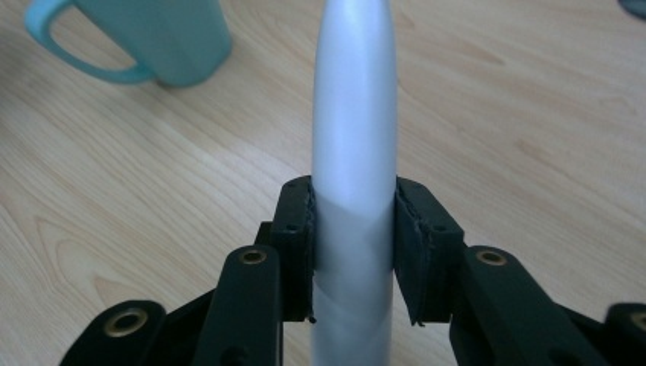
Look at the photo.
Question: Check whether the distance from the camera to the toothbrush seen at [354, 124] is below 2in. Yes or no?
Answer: No.

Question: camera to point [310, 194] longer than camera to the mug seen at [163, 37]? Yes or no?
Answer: No.

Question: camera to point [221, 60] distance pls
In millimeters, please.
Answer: 265mm, roughly.

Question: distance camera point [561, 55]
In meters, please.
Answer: Maybe 0.228m.

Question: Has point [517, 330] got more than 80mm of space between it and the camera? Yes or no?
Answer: No.

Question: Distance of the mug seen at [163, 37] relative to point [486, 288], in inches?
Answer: Approximately 9.4in.

